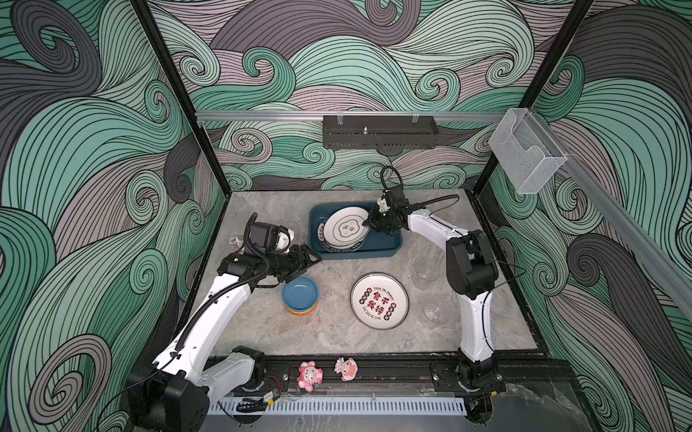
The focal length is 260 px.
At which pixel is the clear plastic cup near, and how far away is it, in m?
(434, 312), 0.873 m
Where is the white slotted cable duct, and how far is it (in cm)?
(356, 405), 71.0 cm
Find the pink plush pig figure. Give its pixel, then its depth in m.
(309, 376), 0.720 m
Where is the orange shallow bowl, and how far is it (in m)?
(299, 314), 0.826 m
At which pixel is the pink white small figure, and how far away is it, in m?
(348, 369), 0.734 m
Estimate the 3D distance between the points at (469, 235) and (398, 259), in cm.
43.8
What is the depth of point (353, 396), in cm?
72.4
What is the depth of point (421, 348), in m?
0.805
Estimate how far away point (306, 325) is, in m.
0.850
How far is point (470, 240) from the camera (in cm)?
60.3
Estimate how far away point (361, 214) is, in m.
1.051
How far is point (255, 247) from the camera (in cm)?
59.2
